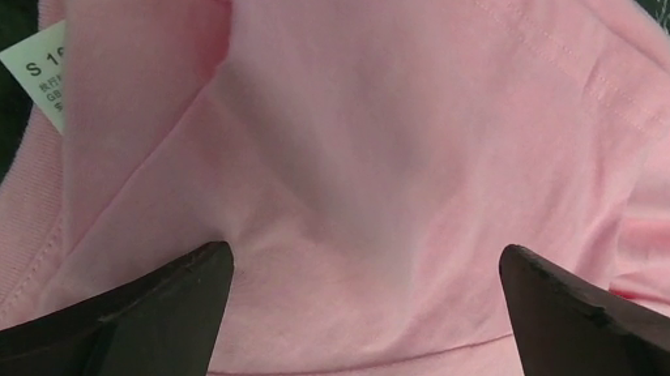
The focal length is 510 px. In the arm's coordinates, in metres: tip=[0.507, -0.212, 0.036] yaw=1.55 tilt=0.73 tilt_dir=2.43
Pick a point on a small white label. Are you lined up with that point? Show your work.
Small white label: at (33, 60)
Where the gripper would land if it went straight down: (337, 242)
Error right in the image: about -0.074 m
Error up in the image: about 0.057 m
Image right, in the arm's axes = (cos(yaw), sin(yaw)) = (cos(1.55), sin(1.55)) = (0.021, 1.000)
Image up, in the arm's axes = (-sin(yaw), cos(yaw)) = (-1.000, 0.021)
Move = error right * image right + error up * image up = -0.074 * (0.021, 1.000) + 0.057 * (-1.000, 0.021) = (-0.059, -0.073) m
Goal = tip + move = (0.507, -0.212) + (-0.059, -0.073) = (0.448, -0.285) m
Distance to move = sqrt((-0.059)^2 + (-0.073)^2) = 0.094 m
Lined up (within 0.02 m)? 0.094 >= 0.02, so no
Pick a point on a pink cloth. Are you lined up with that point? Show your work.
Pink cloth: at (372, 82)
Where the gripper would land if it went straight down: (337, 242)
Error right in the image: about 0.014 m
Error up in the image: about 0.049 m
Image right, in the arm's axes = (cos(yaw), sin(yaw)) = (cos(1.55), sin(1.55)) = (0.021, 1.000)
Image up, in the arm's axes = (-sin(yaw), cos(yaw)) = (-1.000, 0.021)
Move = error right * image right + error up * image up = 0.014 * (0.021, 1.000) + 0.049 * (-1.000, 0.021) = (-0.049, 0.015) m
Goal = tip + move = (0.507, -0.212) + (-0.049, 0.015) = (0.458, -0.197) m
Distance to move = sqrt((-0.049)^2 + 0.015^2) = 0.051 m
Lined up (within 0.02 m)? 0.051 >= 0.02, so no
